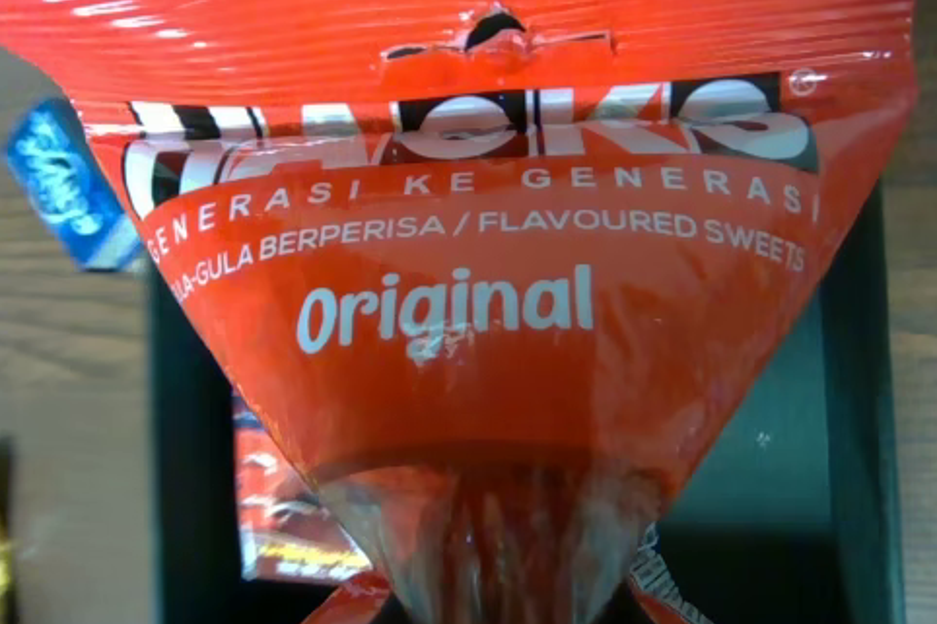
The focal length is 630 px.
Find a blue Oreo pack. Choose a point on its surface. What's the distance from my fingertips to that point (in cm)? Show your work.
Where the fingertips would meet: at (498, 540), depth ≈ 9.5 cm
Blue Oreo pack: at (49, 158), depth ≈ 27.7 cm
Forward = object depth - fingertip depth = 27.7 - 9.5 = 18.2 cm
Right of the fingertips ≈ -20.0 cm
Down from the fingertips ≈ -10.1 cm
Total distance = √(forward² + right² + down²) = √(18.2² + (-20.0)² + (-10.1)²) = 28.9 cm
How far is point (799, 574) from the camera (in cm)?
19.5
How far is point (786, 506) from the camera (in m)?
0.20
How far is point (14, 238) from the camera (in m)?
0.32
